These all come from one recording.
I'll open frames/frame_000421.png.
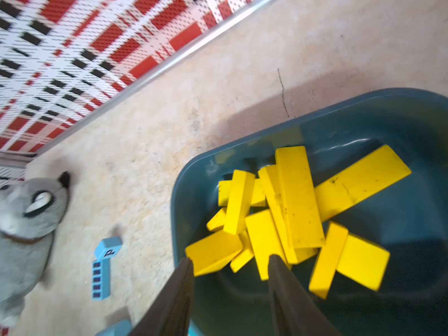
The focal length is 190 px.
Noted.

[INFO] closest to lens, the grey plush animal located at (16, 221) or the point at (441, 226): the point at (441, 226)
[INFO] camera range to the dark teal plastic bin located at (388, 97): 129 mm
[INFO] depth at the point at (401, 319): 140 mm
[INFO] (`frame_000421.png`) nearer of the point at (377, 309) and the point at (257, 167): the point at (377, 309)
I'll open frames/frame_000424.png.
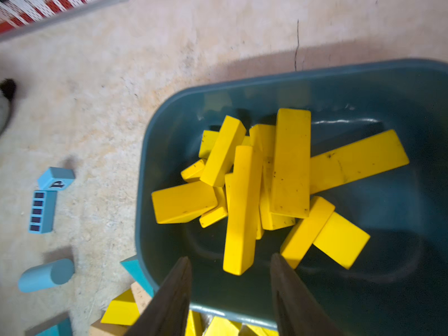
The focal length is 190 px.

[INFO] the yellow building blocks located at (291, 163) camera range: 161 mm
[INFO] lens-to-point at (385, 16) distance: 183 mm
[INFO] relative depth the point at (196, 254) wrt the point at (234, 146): 27 mm
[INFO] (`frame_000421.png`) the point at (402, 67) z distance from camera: 181 mm
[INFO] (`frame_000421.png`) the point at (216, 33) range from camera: 316 mm
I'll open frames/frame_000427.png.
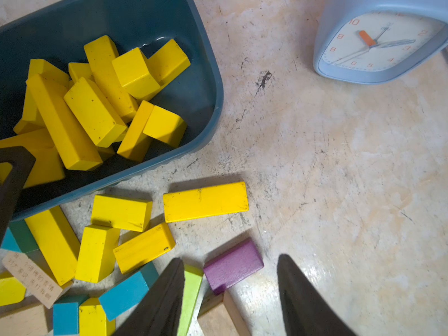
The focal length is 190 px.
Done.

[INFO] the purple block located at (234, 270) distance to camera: 196 mm
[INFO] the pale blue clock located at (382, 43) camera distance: 164 mm
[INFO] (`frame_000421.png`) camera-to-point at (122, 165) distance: 365 mm
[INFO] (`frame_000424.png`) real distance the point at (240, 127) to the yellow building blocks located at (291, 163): 53 mm
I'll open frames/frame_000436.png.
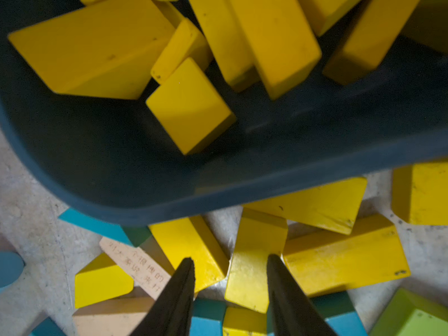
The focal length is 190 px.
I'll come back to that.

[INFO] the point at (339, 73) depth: 85 mm
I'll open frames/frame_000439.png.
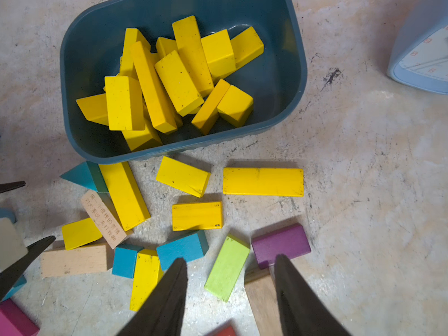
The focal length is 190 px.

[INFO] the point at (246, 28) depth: 241 mm
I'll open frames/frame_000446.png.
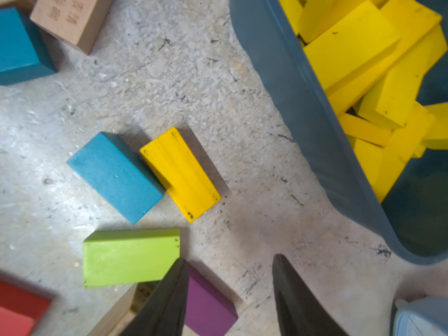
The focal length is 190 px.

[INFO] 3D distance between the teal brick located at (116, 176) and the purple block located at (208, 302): 110 mm
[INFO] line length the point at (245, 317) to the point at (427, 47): 246 mm
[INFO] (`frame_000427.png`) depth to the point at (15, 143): 194 mm
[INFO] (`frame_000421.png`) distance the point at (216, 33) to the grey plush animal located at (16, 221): 479 mm
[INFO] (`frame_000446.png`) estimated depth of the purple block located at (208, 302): 147 mm
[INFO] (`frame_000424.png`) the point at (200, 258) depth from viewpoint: 199 mm
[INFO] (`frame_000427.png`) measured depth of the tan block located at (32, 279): 211 mm
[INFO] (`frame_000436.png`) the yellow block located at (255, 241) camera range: 100 mm
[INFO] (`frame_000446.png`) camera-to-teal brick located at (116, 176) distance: 114 mm
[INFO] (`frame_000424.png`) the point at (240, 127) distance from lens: 172 mm
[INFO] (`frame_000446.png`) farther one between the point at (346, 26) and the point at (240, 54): the point at (240, 54)
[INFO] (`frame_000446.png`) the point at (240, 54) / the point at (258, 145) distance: 67 mm
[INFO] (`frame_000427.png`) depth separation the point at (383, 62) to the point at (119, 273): 38 mm
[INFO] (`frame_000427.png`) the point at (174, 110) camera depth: 225 mm
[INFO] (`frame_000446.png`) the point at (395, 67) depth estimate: 124 mm
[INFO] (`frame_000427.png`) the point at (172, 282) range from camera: 81 mm
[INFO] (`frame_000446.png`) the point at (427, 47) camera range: 130 mm
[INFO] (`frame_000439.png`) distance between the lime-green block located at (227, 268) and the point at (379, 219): 178 mm
